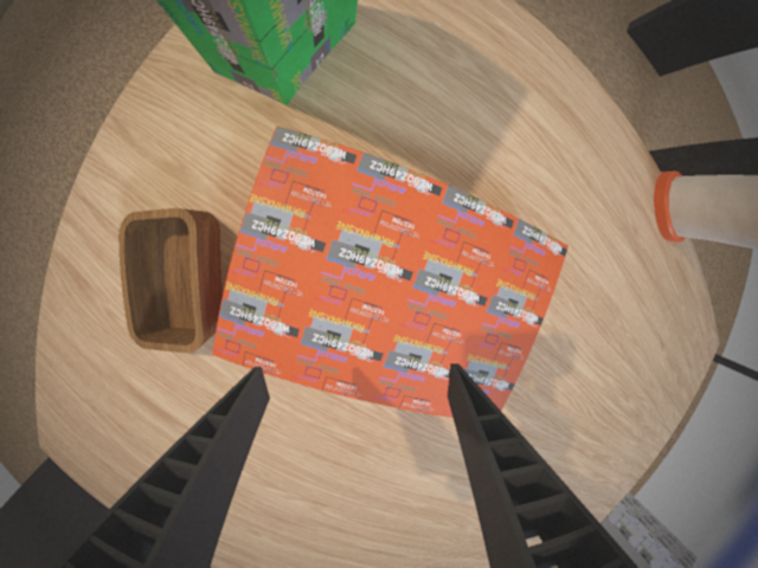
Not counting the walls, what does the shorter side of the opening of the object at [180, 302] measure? 5.5cm
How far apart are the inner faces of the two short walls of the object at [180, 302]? 8.3cm
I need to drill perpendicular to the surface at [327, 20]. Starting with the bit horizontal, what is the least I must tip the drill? 0 deg
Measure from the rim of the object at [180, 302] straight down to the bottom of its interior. 3.4cm
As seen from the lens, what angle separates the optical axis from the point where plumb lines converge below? 13 deg
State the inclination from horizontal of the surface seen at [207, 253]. 90 deg
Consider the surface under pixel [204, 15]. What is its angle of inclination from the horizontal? 90 deg
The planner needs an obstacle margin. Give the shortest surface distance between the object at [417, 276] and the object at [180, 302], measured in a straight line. 1.1cm
